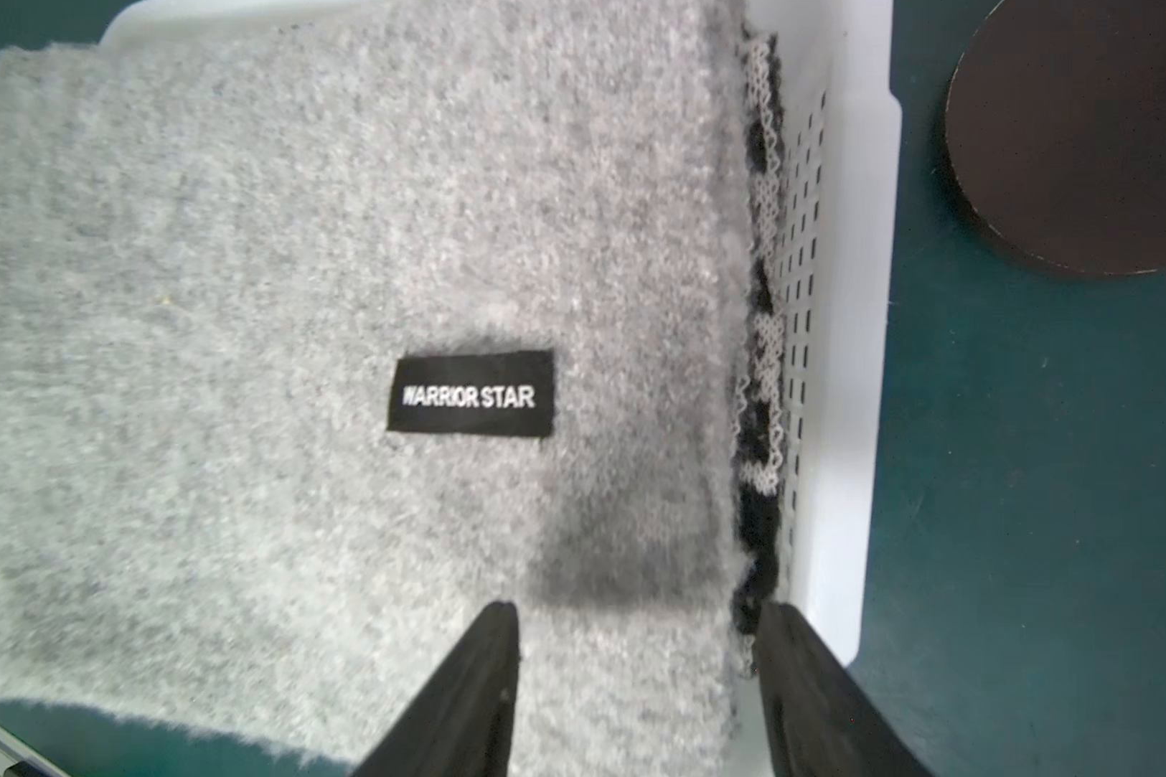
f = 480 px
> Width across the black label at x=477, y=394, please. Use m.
My estimate is 0.018 metres.
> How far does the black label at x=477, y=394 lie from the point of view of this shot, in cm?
The camera is 11.8 centimetres from the black label at x=477, y=394.
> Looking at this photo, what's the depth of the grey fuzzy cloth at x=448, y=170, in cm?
Maybe 12.4 centimetres.
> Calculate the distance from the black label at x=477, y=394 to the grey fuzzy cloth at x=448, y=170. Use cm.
Around 5.4 centimetres, point to point.
